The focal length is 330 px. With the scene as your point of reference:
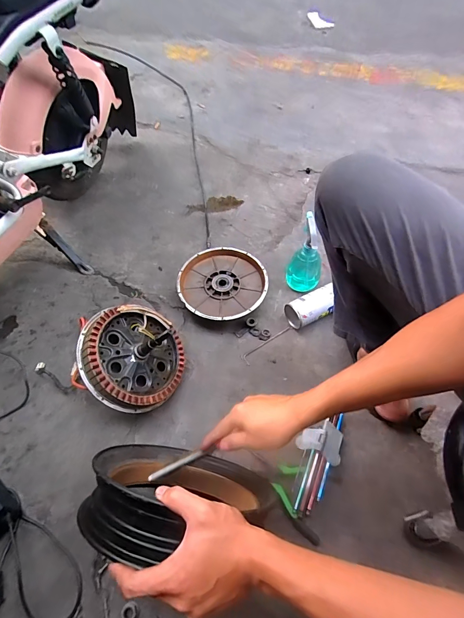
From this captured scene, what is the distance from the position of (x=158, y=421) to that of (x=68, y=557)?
255 mm

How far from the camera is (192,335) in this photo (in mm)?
788

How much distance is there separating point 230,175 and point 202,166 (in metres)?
0.107

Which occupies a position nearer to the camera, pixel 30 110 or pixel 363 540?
pixel 363 540

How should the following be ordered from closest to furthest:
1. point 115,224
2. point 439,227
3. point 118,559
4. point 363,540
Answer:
point 118,559 < point 439,227 < point 363,540 < point 115,224

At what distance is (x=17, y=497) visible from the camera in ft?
1.950

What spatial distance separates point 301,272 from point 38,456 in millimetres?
695

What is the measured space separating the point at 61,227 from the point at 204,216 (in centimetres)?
41.8

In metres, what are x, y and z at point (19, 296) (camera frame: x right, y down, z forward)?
(-0.545, -0.033, 0.844)

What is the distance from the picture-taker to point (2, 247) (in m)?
0.729

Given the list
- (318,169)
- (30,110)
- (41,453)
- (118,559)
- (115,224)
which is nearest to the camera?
(118,559)

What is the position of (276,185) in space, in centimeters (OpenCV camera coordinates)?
(14.9, -40.9, 108.9)

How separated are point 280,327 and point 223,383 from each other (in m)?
0.197

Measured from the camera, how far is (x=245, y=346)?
0.767m

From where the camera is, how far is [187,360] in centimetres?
75.0

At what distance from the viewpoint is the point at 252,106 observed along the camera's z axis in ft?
4.185

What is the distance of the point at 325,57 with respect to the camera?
4.687ft

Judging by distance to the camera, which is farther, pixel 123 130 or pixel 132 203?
pixel 123 130

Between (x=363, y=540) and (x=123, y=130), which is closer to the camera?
(x=363, y=540)

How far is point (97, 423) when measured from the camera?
2.211ft

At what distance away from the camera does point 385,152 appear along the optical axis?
1.083m

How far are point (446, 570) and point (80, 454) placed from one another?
2.140 feet

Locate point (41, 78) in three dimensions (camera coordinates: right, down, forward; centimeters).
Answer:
(-42.0, -50.8, 72.5)
